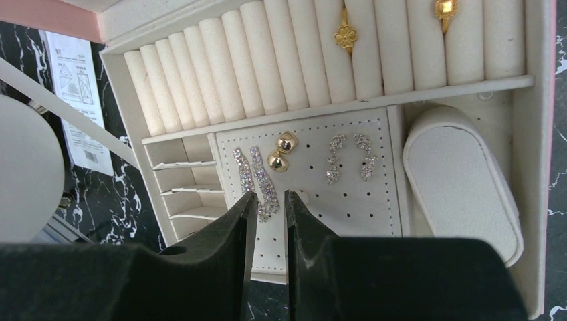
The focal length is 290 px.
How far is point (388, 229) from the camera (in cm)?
14.9
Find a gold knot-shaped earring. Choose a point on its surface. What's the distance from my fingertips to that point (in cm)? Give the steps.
Where the fingertips would meet: at (268, 197), depth ≈ 14.9 cm
Gold knot-shaped earring: at (286, 144), depth ≈ 15.8 cm
Ahead = object depth − fingertip depth = 15.8 − 14.9 = 0.9 cm
Right of the fingertips ≈ 0.9 cm
Down from the fingertips ≈ -2.8 cm
Total distance = √(ahead² + right² + down²) = √(0.9² + 0.9² + (-2.8)²) = 3.1 cm
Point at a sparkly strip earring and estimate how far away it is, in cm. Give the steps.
Pixel: (335, 145)
Edge pixels: (330, 184), (338, 135)
Apparent span = √((338 − 330)² + (184 − 135)²) = 50 px
True span ≈ 2.6 cm
Depth = focal length × true span ÷ apparent span = 290 × 2.6 ÷ 50 = 15.1 cm
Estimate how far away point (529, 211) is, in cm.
11.4
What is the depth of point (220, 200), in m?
0.234
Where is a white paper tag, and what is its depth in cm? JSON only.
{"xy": [75, 88], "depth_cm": 33.2}
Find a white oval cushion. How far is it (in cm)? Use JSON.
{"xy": [457, 180], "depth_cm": 12.0}
